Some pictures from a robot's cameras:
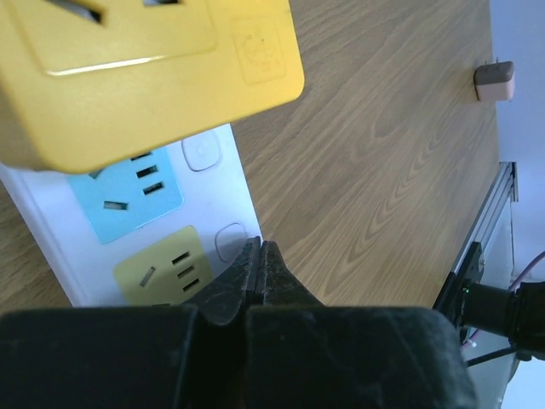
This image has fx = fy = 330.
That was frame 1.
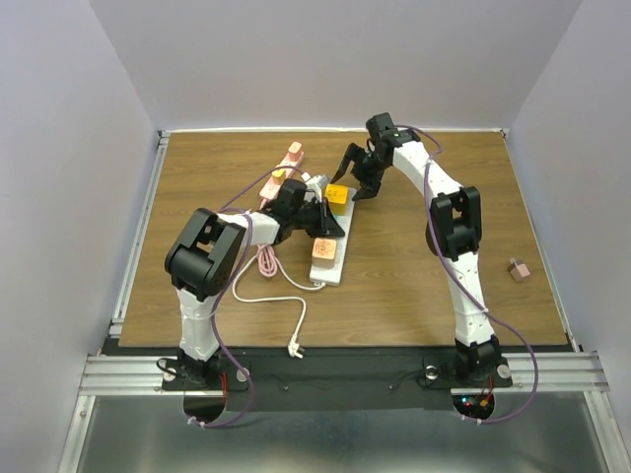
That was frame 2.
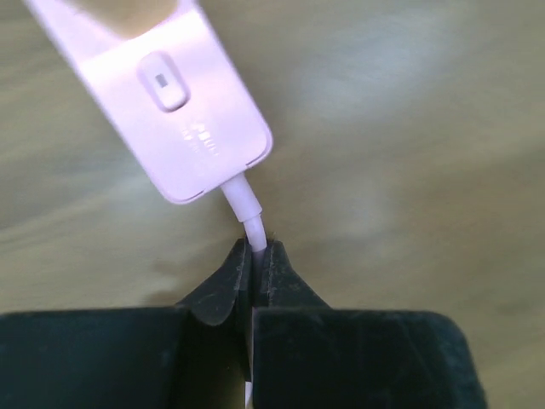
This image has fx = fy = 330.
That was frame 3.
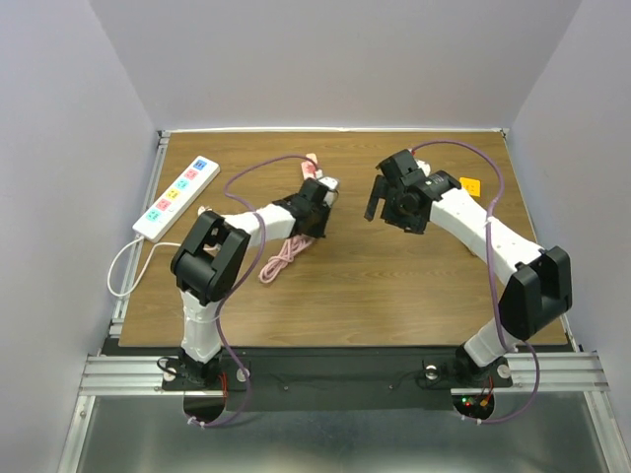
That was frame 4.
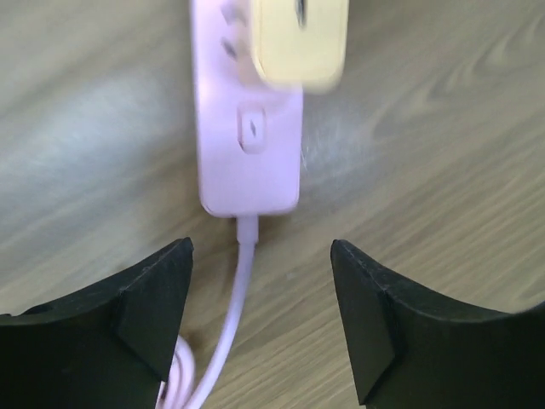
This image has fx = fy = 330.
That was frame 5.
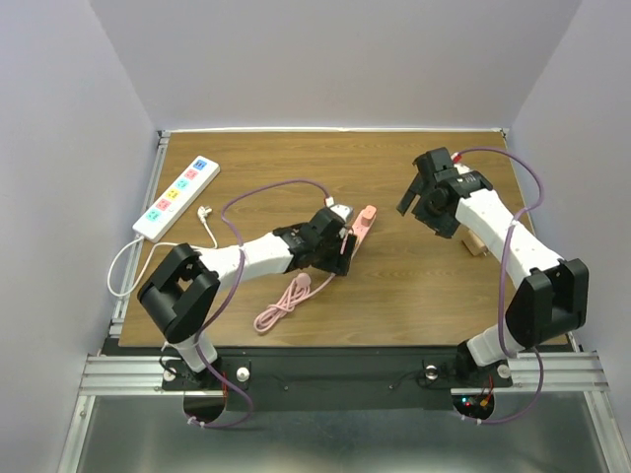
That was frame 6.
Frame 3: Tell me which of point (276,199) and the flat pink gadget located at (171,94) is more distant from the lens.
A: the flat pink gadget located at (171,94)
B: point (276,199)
B
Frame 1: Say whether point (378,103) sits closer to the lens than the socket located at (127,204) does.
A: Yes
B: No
B
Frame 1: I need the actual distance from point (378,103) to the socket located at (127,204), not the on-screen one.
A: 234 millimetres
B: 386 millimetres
A
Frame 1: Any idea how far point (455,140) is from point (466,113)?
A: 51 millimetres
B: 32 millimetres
A
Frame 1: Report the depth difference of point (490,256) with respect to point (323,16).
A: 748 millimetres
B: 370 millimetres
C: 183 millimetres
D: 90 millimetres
B
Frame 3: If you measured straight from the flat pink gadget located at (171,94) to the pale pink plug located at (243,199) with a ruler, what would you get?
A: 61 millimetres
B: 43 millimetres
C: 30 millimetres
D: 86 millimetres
B
